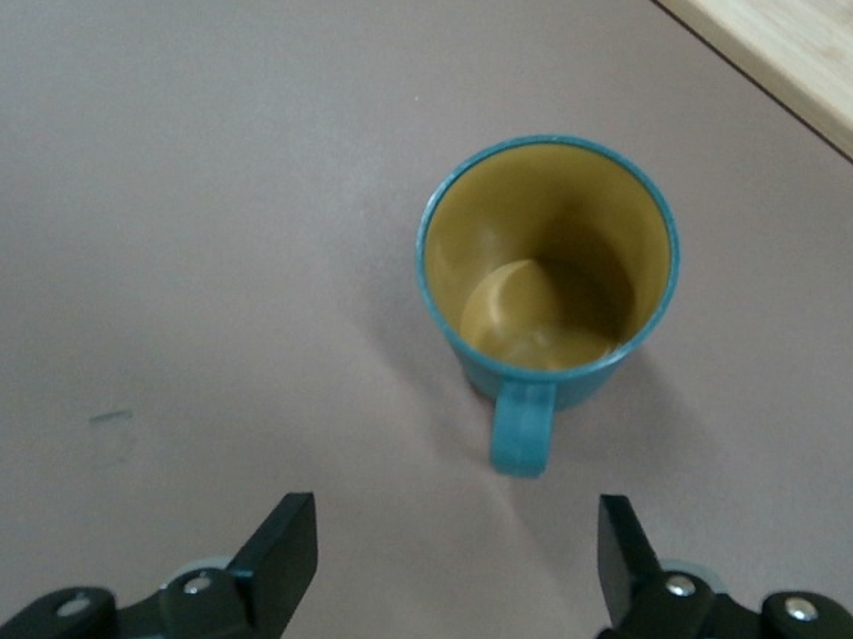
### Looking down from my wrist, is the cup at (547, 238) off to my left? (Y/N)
N

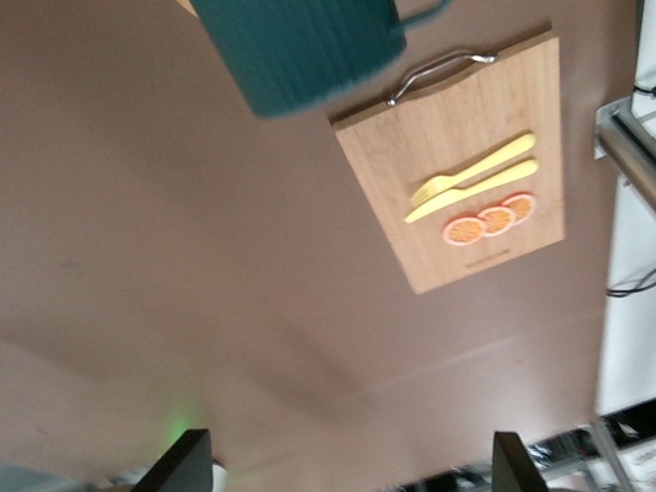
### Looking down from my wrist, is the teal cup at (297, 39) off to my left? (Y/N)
Y

